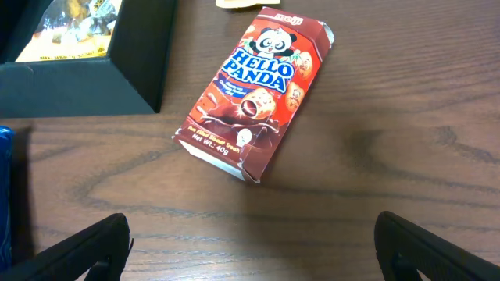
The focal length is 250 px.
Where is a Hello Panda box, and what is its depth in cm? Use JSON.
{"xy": [231, 131], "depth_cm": 17.8}
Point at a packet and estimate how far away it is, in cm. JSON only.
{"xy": [72, 36], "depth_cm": 21.5}
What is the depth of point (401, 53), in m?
0.242
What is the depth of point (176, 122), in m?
0.232
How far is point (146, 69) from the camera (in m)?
0.217
